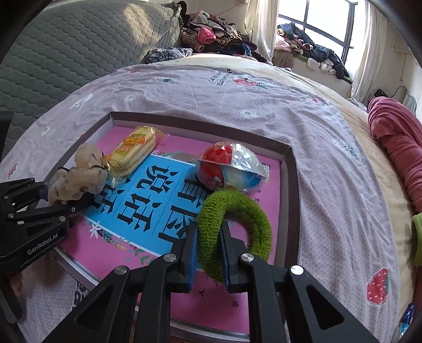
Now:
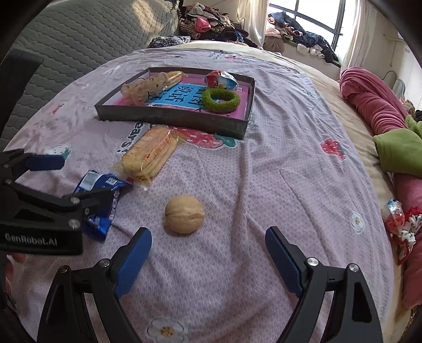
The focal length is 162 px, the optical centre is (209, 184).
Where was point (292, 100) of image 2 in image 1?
[342, 184]
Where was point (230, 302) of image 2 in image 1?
out of view
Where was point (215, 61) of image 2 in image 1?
[219, 92]
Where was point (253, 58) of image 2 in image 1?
[269, 81]
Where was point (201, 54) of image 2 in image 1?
[201, 76]
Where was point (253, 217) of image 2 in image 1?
out of view
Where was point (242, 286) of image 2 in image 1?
out of view
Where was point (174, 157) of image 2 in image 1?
out of view
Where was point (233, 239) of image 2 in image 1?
out of view
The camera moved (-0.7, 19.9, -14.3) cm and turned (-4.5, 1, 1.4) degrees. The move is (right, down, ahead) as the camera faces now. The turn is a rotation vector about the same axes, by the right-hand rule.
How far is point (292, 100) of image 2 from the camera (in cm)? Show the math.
Match in image 1: (342, 184)
Lens distortion: too large to triangulate
Depth: about 34.1 cm
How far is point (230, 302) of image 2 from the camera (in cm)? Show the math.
Match in image 1: out of view, so can't triangulate
Depth: about 10.9 cm
